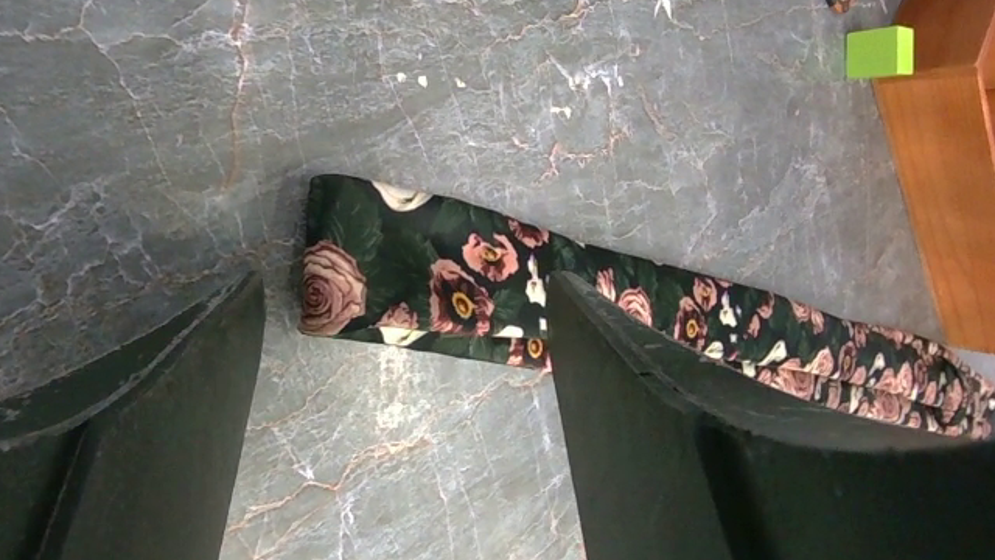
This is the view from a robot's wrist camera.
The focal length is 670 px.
Q1. right of the claw: the green cube? (yes/no)
A1. Yes.

Q2. How far into the scene is the green cube, counting from the camera?
A2. 351 millimeters.

